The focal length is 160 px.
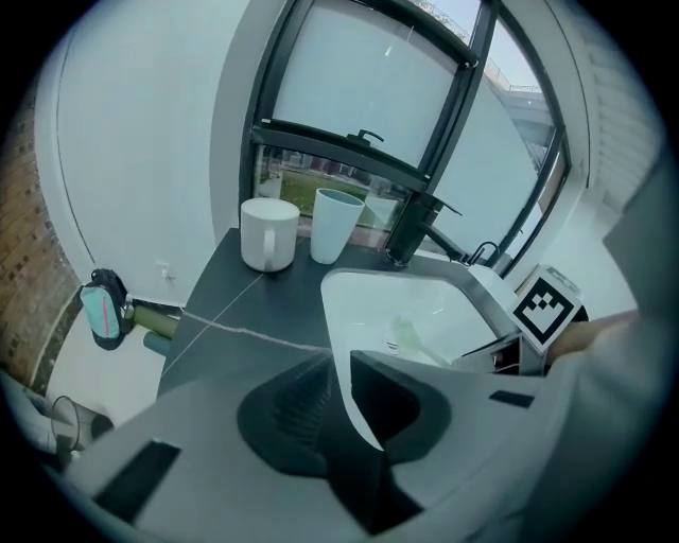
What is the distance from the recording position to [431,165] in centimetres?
122.9

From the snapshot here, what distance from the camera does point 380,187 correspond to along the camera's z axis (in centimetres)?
130.6

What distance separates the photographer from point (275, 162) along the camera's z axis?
1014 millimetres

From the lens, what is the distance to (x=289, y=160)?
3.381 feet

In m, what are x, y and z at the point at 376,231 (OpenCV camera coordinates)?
(0.336, -0.409, 1.597)

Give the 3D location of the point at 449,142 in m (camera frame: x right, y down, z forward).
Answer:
(0.973, -1.189, 1.072)

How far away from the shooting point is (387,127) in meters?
0.99

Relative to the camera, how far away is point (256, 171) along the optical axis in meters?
1.02

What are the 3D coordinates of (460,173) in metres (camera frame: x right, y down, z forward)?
(1.312, -1.098, 1.384)

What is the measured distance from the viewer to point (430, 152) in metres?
1.18

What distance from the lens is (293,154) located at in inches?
39.55

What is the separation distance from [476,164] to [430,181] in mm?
852

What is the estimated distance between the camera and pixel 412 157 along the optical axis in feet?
3.88
